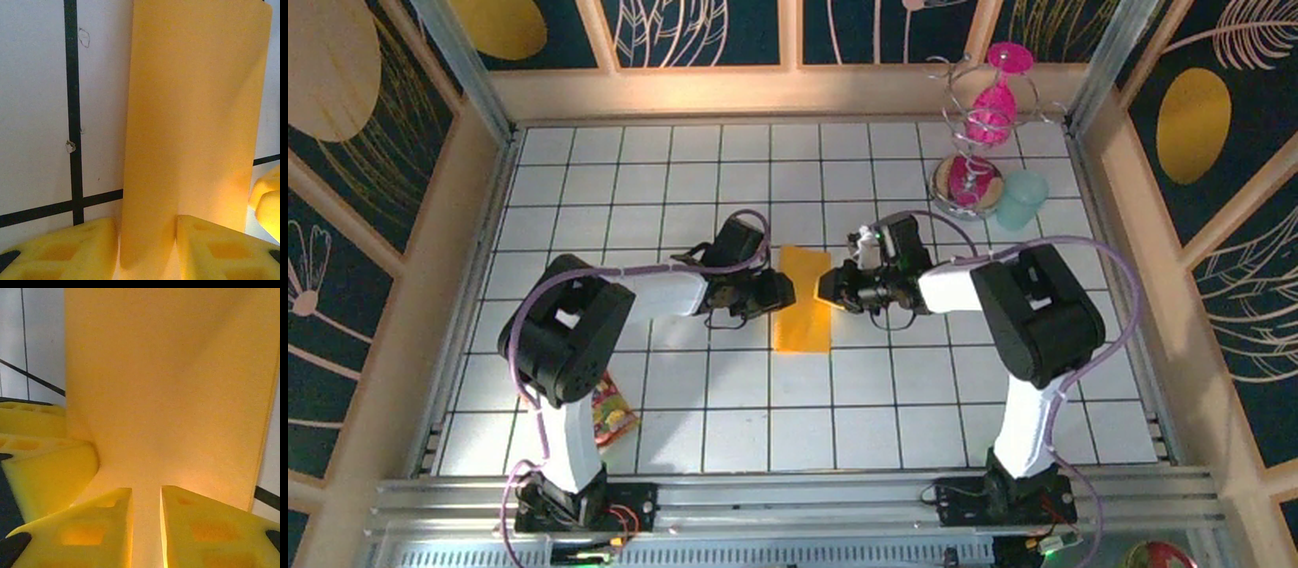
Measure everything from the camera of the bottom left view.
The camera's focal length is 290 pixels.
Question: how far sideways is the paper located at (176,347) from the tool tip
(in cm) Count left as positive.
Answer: -1.1

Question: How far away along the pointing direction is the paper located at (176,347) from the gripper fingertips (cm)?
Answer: 2.8

